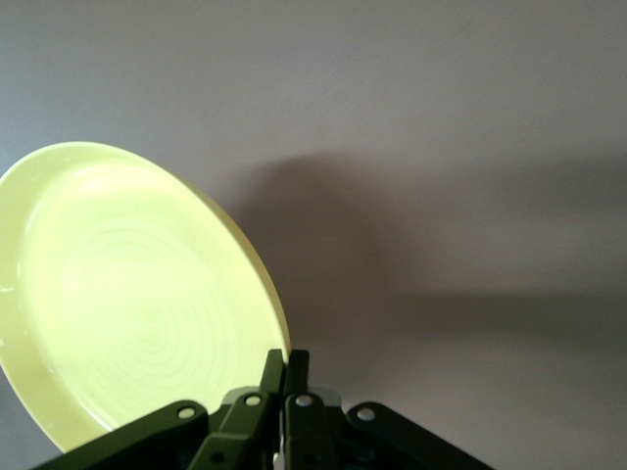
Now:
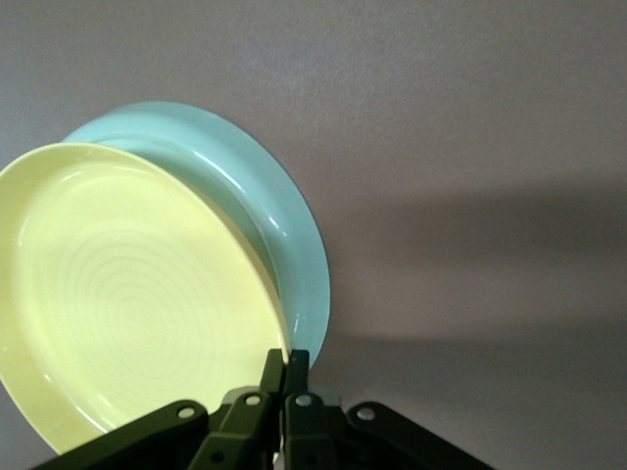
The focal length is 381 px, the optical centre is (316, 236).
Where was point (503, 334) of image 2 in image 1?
out of view
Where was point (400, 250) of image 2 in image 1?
hidden
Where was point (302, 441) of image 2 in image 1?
on the gripper
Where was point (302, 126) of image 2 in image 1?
hidden
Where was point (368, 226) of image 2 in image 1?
hidden
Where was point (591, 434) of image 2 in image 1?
out of view
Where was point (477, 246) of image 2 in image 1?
hidden
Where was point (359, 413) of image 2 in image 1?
on the gripper
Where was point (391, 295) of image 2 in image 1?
hidden
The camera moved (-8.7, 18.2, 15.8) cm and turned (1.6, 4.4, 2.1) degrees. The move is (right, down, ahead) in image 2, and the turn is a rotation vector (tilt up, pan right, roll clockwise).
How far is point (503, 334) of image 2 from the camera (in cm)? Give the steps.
Match in image 1: out of view, so can't triangulate
Depth by eye: about 16.0 cm
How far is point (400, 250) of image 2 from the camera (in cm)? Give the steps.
Match in image 1: hidden, so can't triangulate
Depth by eye: about 16.5 cm
